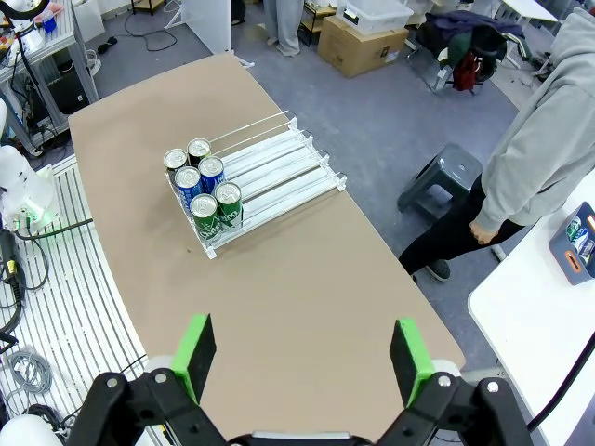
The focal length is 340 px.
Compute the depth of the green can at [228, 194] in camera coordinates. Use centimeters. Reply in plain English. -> I'd estimate 63.4 cm.
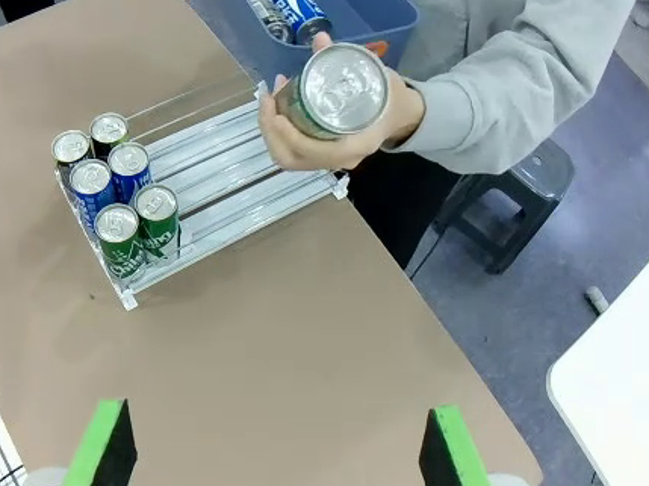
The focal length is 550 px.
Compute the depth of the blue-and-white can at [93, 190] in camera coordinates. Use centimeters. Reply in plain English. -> I'd estimate 63.3 cm.
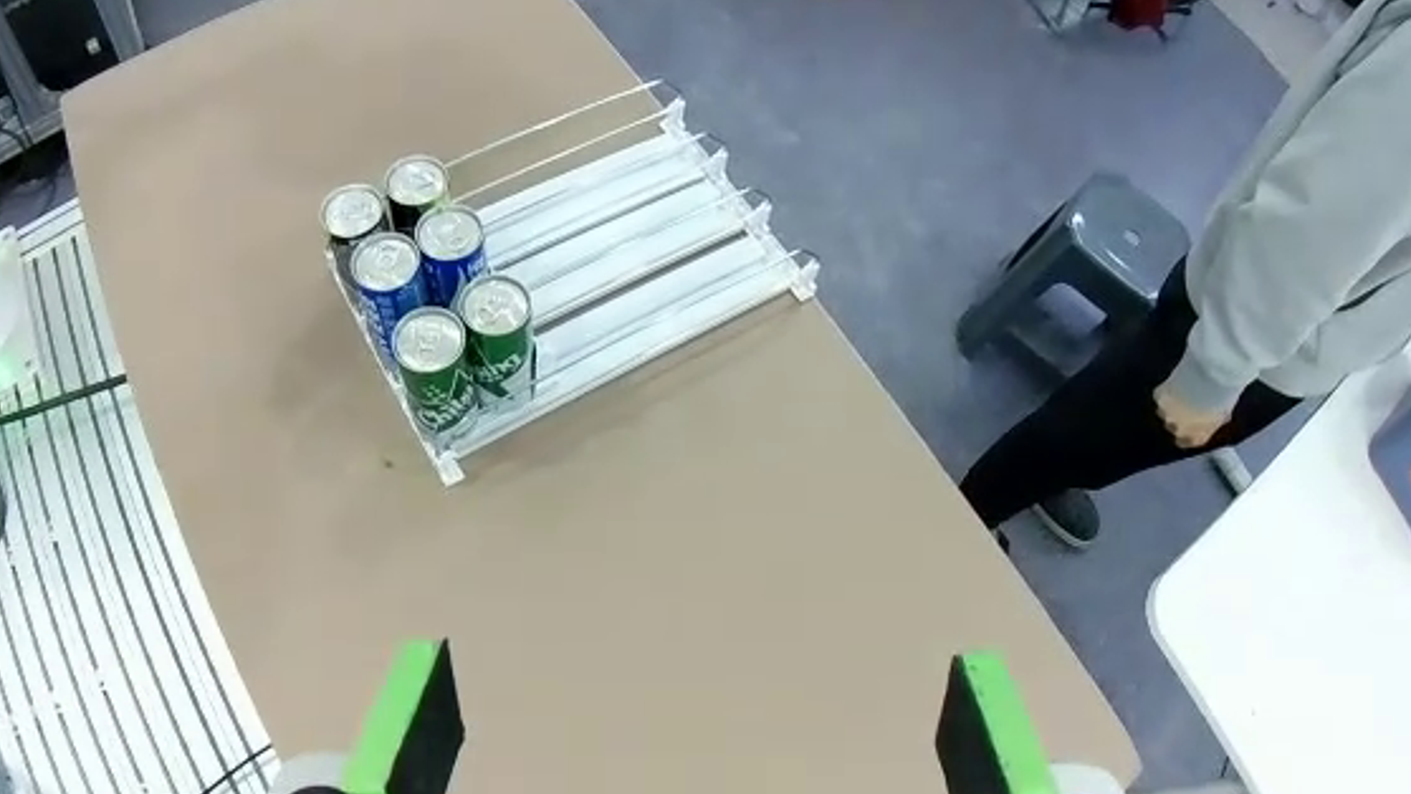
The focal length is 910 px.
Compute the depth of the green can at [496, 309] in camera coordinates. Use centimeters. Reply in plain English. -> I'd estimate 63.3 cm.
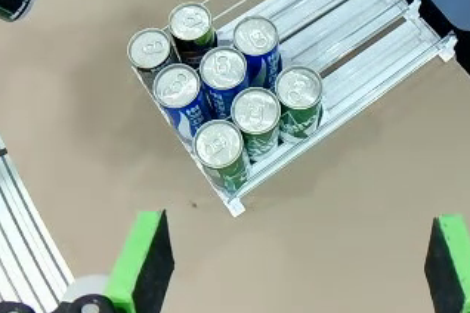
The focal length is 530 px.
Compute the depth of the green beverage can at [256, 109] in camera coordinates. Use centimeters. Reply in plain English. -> I'd estimate 55.5 cm.
